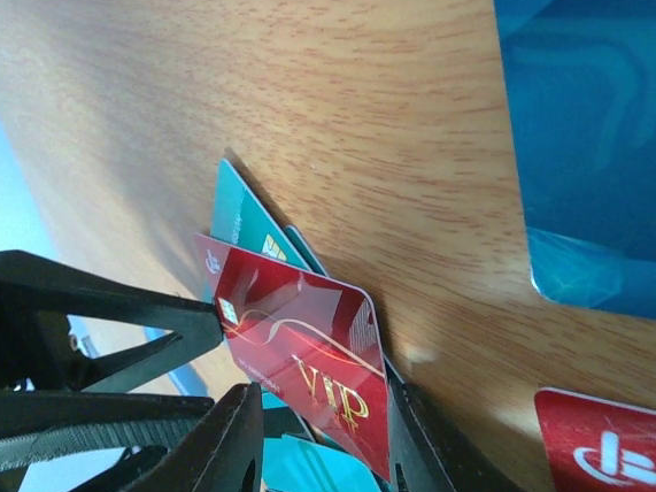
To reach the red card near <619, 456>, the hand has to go right.
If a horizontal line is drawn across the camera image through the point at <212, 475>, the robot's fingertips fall above it.
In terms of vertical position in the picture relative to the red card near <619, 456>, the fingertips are further up.
